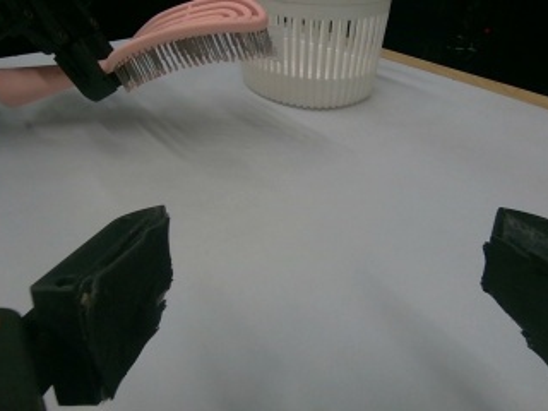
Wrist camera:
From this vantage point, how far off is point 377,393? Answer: 151 mm
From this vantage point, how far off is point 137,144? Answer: 313 mm
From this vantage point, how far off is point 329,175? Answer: 275 mm
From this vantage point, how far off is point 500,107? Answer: 369 mm
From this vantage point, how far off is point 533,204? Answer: 247 mm
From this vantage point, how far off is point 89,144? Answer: 314 mm
